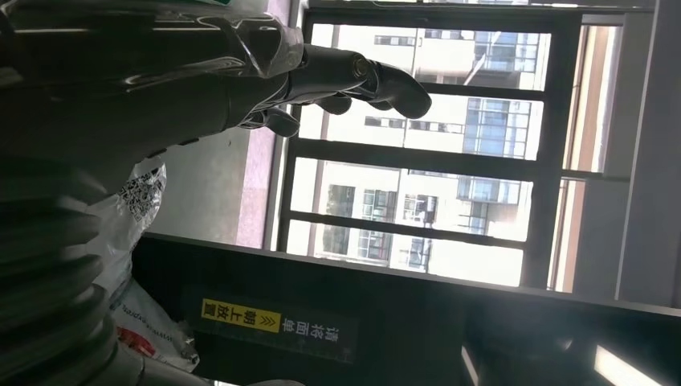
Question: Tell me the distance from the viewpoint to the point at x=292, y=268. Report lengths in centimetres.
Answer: 36.7

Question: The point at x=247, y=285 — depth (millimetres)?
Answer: 373

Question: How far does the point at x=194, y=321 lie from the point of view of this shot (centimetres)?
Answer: 38.0

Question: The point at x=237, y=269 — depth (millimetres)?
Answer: 377

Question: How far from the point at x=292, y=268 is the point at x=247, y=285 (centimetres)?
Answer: 5.4

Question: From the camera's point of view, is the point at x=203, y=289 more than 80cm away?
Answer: no

